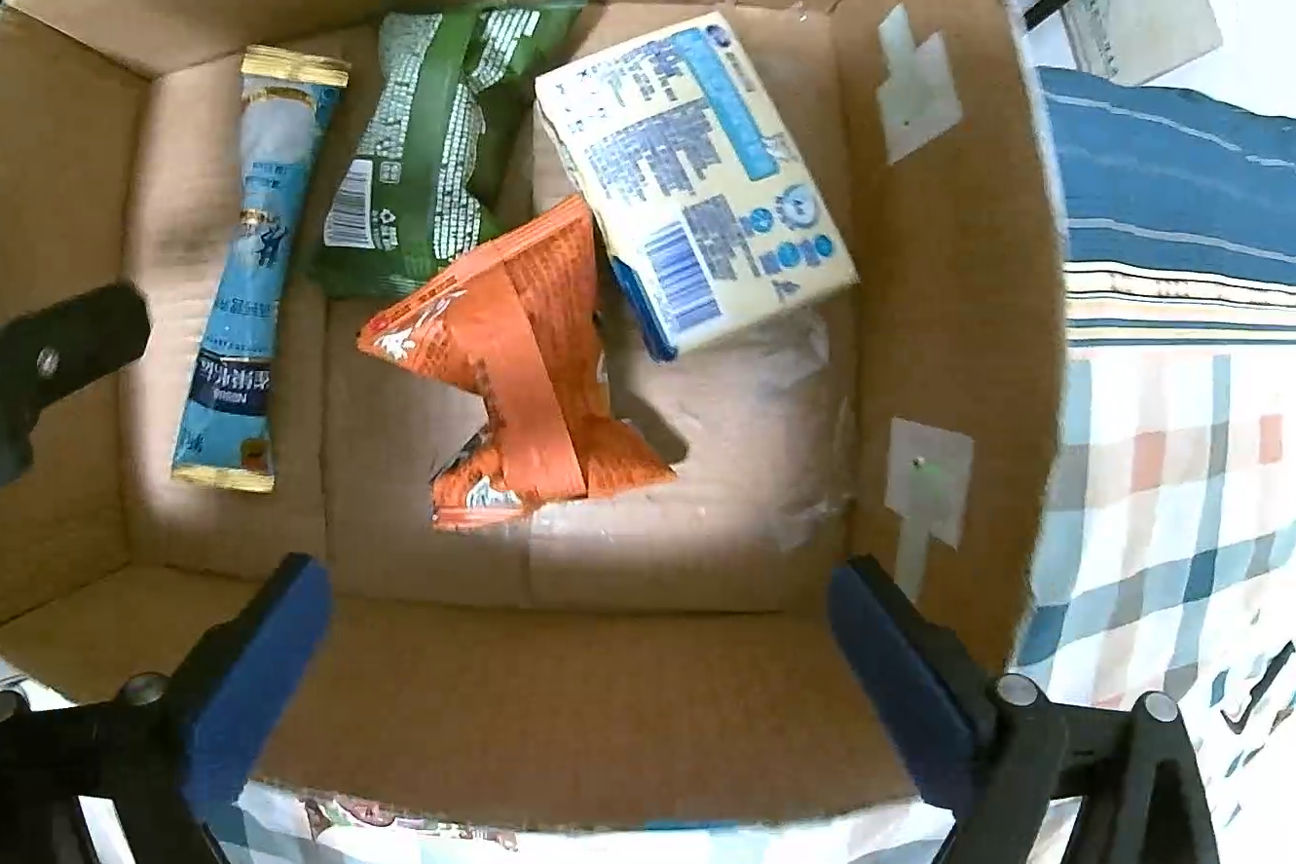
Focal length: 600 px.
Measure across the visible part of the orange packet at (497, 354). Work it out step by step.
Physical size ~ 7.5 cm
Endpoints: (465, 254), (545, 504)
Apparent size = sqrt((545 - 465)**2 + (504 - 254)**2) = 262 px
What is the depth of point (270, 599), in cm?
8.5
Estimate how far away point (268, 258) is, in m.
0.190
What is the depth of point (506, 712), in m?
0.147
